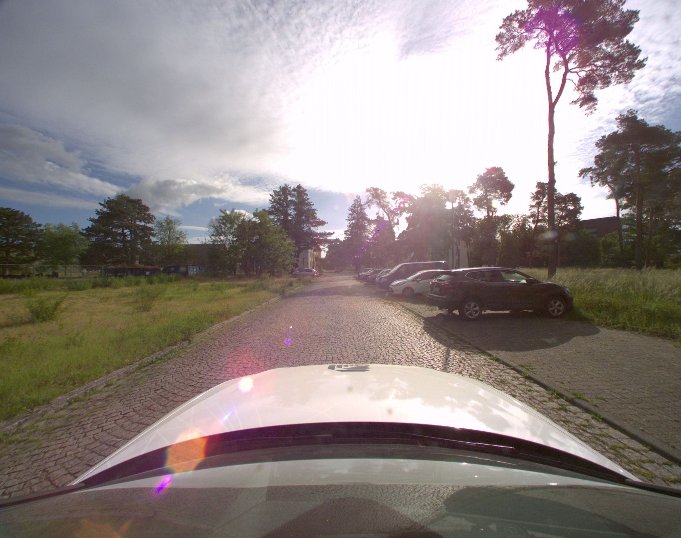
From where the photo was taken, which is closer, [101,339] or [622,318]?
[101,339]

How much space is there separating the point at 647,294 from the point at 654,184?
39.3 m

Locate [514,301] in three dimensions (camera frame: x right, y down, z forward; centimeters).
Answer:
(509, 102, 767)

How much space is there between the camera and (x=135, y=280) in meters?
20.7

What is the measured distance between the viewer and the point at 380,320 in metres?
7.52

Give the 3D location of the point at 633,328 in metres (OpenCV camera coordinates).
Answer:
(6.90, 1.44, 6.11)

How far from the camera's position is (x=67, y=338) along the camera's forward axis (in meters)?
5.33

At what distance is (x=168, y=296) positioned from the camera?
12.9m

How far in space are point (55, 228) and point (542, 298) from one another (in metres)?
91.0

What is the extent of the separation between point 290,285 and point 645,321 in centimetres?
1792

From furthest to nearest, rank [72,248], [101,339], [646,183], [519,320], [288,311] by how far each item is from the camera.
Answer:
1. [72,248]
2. [646,183]
3. [288,311]
4. [519,320]
5. [101,339]

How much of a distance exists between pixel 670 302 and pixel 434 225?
36.5 metres

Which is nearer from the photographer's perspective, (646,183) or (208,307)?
(208,307)

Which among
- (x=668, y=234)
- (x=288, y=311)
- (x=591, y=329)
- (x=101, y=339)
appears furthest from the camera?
(x=668, y=234)

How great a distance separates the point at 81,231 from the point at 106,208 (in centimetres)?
1098

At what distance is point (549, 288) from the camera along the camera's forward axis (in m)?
7.73

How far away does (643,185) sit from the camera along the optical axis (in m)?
30.5

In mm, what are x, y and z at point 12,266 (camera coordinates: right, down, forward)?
(-76028, -222, 58204)

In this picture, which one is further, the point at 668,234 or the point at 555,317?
the point at 668,234

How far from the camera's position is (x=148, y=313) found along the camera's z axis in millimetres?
9048

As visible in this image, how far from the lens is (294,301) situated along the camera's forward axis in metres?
12.3

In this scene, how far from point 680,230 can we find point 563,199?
4282 centimetres

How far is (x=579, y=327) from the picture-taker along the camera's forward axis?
640cm
